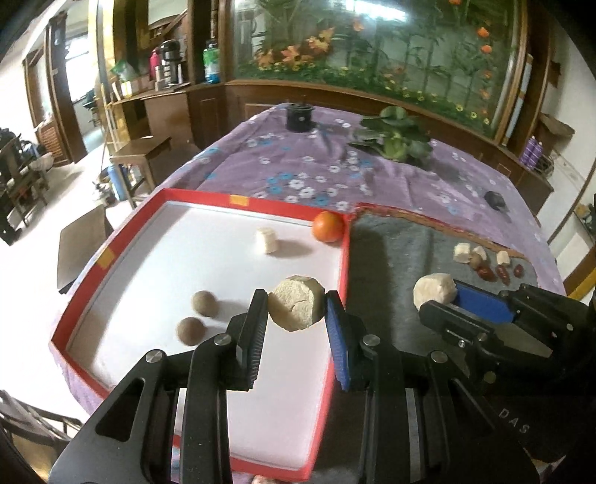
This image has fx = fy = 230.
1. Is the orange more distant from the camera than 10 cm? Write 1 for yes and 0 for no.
1
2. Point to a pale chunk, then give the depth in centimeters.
(295,308), 11 cm
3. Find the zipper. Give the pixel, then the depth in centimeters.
Not in frame
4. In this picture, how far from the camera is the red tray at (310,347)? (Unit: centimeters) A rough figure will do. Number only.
18
